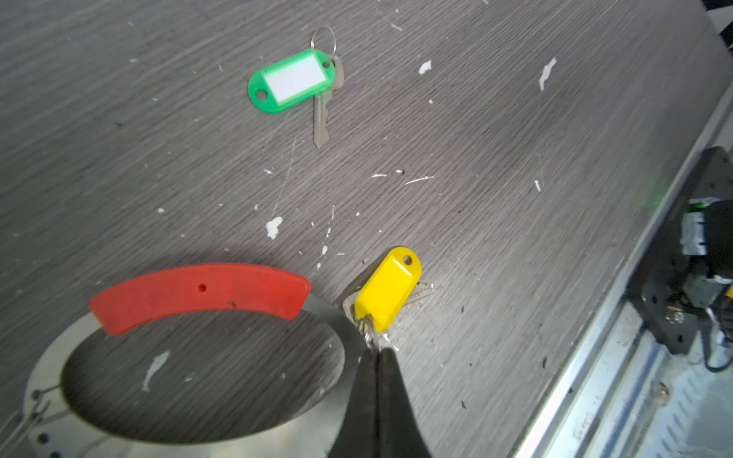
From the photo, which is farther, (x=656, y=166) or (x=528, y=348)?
(x=656, y=166)

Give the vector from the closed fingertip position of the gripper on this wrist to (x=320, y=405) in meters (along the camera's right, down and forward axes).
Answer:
(-0.026, 0.032, 0.028)

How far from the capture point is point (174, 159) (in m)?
0.123

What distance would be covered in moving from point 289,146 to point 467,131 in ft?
0.387

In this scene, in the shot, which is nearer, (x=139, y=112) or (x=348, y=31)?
(x=139, y=112)

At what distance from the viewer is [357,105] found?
0.507ft

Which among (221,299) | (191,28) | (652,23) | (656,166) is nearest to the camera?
(221,299)

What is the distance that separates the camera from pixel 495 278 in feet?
0.562

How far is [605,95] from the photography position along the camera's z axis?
22.7 centimetres

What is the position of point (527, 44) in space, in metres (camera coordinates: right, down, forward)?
(0.121, -0.131, 0.205)

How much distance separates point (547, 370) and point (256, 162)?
22.4 centimetres

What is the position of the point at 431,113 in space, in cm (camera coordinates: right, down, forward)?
(3.7, -6.5, 17.0)

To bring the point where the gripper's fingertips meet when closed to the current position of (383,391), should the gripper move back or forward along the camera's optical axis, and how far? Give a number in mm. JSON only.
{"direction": "back", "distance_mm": 20}

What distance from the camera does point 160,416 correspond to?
0.365 ft

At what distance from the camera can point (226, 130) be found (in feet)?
0.431

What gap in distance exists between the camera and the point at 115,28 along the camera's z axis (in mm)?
121

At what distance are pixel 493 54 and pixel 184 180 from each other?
0.216 m

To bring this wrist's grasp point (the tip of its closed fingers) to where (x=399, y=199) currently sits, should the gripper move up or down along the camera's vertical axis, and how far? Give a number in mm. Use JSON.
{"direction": "up", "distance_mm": 62}

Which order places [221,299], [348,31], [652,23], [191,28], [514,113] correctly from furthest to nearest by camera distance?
1. [652,23]
2. [514,113]
3. [348,31]
4. [191,28]
5. [221,299]

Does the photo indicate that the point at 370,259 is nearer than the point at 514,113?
Yes

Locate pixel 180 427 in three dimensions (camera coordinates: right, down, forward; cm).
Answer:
(-8.6, 8.6, 11.3)

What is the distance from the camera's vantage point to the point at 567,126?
8.19 inches

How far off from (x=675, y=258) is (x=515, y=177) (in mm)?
165

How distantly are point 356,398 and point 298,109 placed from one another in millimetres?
133

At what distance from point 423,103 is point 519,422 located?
0.668 ft

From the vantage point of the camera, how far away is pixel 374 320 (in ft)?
0.430

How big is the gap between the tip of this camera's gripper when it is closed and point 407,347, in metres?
0.060
